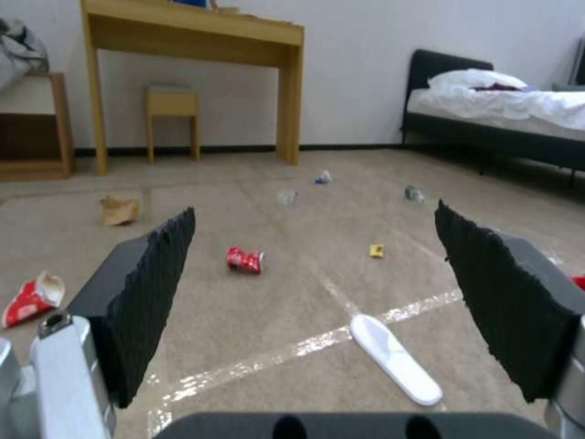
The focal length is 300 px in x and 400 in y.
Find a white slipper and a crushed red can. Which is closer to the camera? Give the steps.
White slipper: pixel (372, 336), depth ≈ 82.1 cm
Crushed red can: pixel (242, 261), depth ≈ 103.5 cm
Compare the depths: 82.1 < 103.5
Closer: white slipper
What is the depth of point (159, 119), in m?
2.29
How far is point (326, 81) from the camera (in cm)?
288.7
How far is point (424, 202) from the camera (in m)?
1.89
